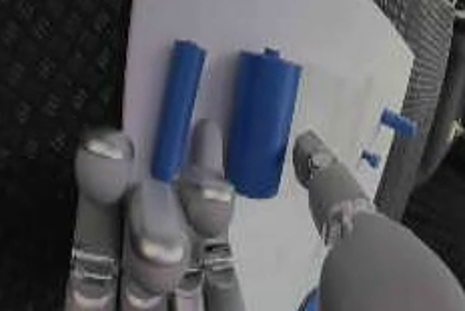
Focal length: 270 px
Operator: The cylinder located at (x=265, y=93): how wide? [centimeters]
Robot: 3.0 cm.
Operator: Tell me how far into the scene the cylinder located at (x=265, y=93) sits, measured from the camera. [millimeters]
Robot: 132 mm.
